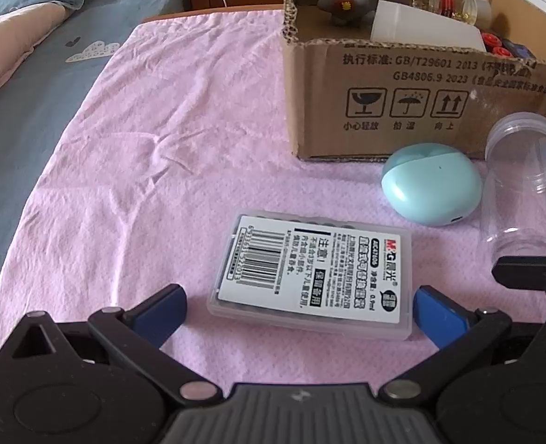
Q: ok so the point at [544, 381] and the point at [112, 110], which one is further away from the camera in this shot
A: the point at [112, 110]
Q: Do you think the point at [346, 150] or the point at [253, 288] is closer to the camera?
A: the point at [253, 288]
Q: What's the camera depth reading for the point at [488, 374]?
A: 6 cm
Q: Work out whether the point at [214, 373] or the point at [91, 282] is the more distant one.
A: the point at [91, 282]
